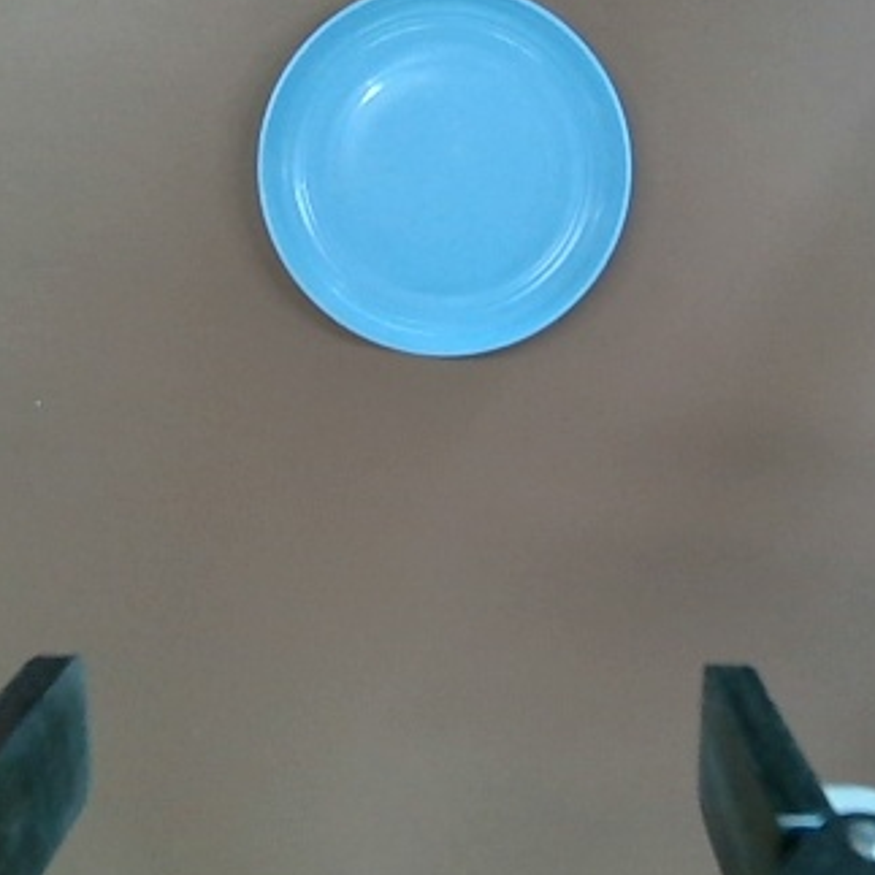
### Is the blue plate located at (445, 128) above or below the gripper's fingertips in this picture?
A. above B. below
A

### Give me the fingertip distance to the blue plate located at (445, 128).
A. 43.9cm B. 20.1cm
A

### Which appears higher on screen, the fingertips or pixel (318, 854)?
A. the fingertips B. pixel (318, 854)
A

